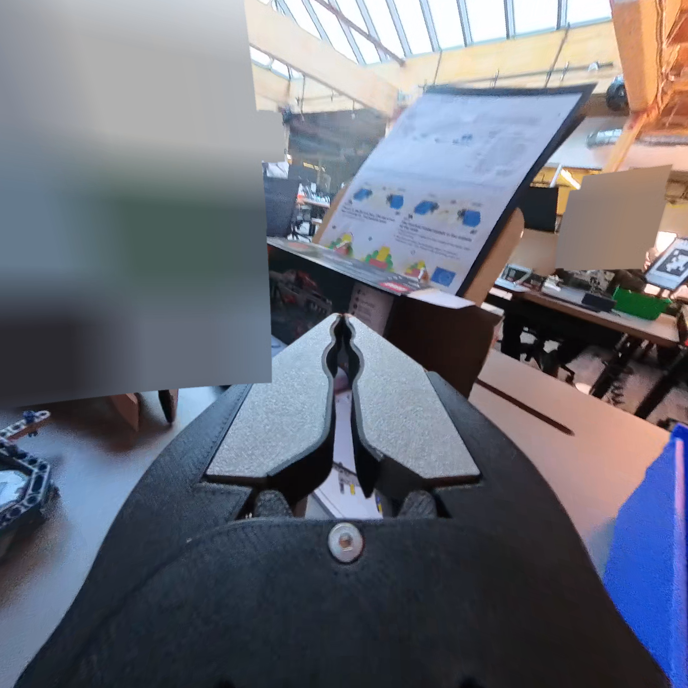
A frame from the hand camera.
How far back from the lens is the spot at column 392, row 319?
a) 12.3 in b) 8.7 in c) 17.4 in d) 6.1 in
a
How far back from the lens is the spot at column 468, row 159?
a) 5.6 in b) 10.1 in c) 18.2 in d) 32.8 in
c
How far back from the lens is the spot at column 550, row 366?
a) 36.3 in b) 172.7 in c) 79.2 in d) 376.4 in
c
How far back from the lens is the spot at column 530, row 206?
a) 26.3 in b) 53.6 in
b
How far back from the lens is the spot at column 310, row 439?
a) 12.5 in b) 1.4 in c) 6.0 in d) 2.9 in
d
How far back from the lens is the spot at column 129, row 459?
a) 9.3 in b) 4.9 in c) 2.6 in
a
